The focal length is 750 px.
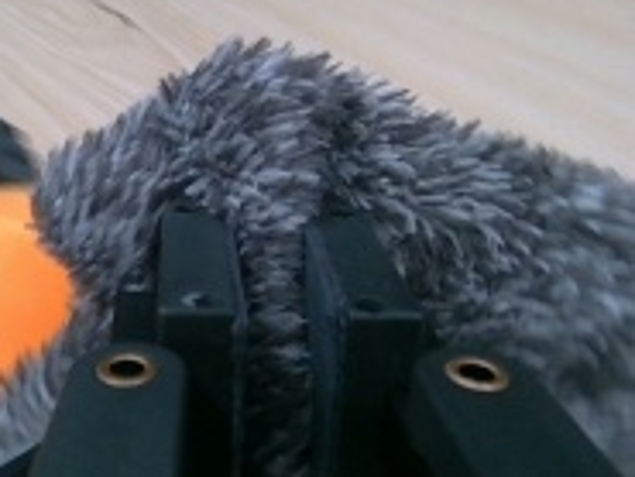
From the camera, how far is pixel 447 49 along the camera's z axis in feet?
1.18

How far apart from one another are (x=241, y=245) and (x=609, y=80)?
0.28 m

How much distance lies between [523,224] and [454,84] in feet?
0.81

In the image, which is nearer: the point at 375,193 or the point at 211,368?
the point at 211,368

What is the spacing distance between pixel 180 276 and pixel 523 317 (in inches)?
1.90

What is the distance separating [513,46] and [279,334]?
0.30 m

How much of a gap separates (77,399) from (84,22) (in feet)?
1.27

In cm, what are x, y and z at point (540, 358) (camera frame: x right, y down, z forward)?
(2.8, 1.5, 10.2)

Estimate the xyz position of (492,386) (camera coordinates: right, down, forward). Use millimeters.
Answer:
(15, 13, 70)

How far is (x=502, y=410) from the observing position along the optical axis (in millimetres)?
67

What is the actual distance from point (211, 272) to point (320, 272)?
0.01 meters

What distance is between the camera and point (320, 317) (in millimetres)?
83

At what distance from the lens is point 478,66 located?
0.35 m

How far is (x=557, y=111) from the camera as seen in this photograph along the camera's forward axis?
32.3 cm

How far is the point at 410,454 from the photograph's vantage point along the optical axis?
0.237 feet

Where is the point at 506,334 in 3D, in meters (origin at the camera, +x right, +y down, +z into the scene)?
(0.024, 0.012, 0.103)

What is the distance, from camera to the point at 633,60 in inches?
13.62

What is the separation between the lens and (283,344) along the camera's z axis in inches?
3.48

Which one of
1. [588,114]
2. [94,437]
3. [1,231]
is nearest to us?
[94,437]

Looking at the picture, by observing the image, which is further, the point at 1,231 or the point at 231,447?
the point at 1,231

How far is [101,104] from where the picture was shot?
1.133 ft

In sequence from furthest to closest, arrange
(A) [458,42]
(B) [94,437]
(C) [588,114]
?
(A) [458,42], (C) [588,114], (B) [94,437]

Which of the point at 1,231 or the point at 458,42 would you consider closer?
the point at 1,231
